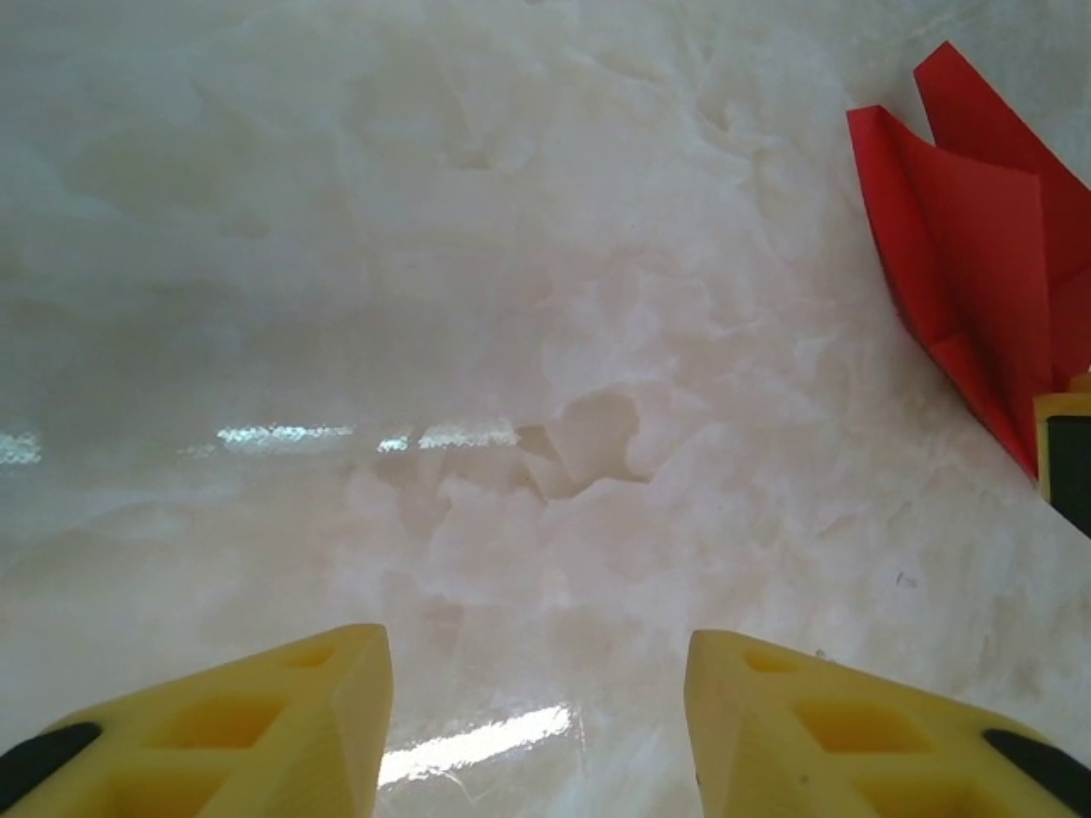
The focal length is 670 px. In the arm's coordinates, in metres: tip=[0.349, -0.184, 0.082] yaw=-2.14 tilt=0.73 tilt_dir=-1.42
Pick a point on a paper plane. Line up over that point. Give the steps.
Paper plane: pixel (981, 239)
Spot straight below the gripper: (365, 564)
Offset right in the picture ≈ 0.204 m
Offset up in the picture ≈ 0.096 m
Picture right, in the arm's axes = (cos(yaw), sin(yaw)) = (cos(-2.14), sin(-2.14)) = (-0.539, -0.842)
Picture up, in the arm's axes = (-sin(yaw), cos(yaw)) = (0.842, -0.539)
Move = offset right × picture right + offset up × picture up = 0.204 × (-0.539, -0.842) + 0.096 × (0.842, -0.539) = (-0.029, -0.224) m
New position = tip + move = (0.349, -0.184) + (-0.029, -0.224) = (0.320, -0.408) m
Distance to move = √((-0.029)² + (-0.224)²) = 0.226 m
Lined up already (within 0.02 m)? 0.226 ≥ 0.02, so no
